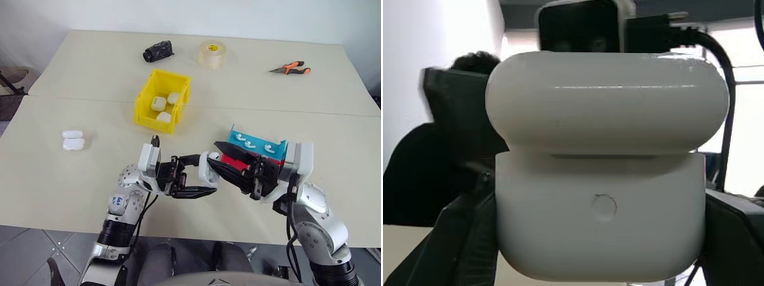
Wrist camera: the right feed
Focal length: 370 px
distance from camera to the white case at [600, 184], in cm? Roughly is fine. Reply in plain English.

The range from the camera to the white case at [600, 184] is 8 cm.

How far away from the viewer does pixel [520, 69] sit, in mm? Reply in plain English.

The range from the camera to pixel [520, 69] is 78 mm.

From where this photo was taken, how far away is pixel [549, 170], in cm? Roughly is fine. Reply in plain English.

In this image, the depth of pixel [549, 170] is roughly 9 cm.

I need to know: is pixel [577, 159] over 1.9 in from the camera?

yes

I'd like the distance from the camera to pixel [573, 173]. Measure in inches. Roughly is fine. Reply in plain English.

From the viewpoint of this photo, pixel [573, 173] is 3 in away.

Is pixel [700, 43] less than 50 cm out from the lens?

yes

